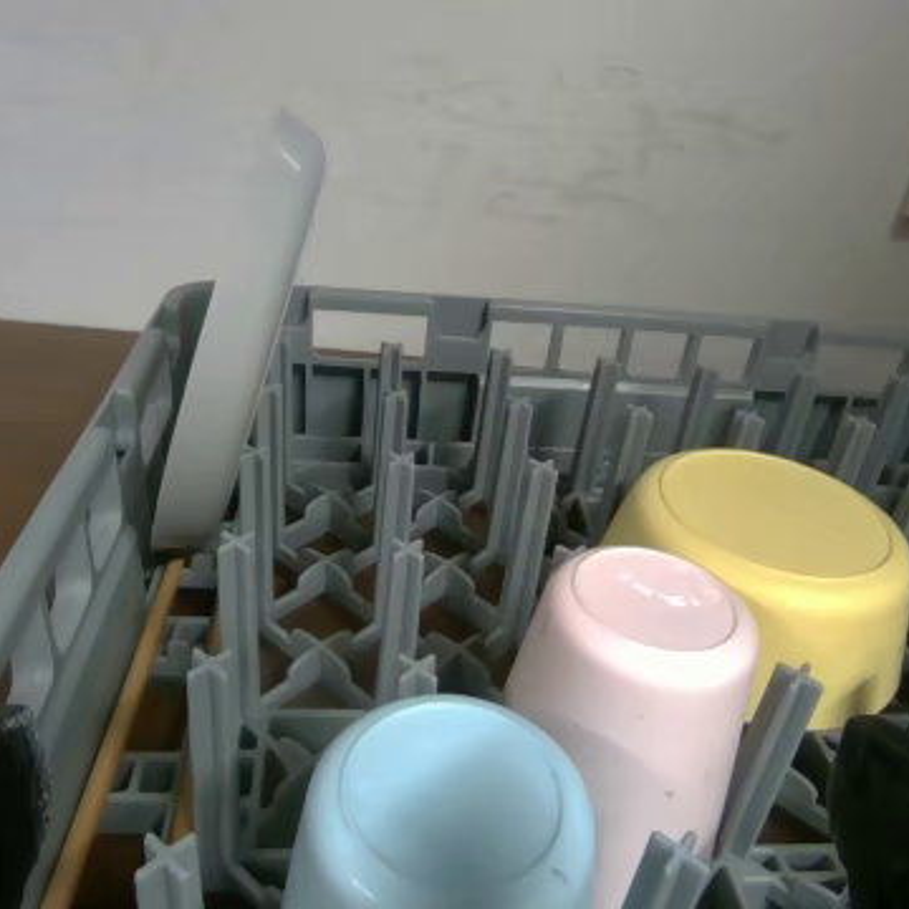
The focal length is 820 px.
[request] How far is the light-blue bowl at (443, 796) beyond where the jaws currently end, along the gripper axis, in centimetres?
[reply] 5 cm.
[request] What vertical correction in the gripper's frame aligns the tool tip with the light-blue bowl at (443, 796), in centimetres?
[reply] Down: 6 cm.
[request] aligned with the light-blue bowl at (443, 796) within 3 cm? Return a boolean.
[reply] False
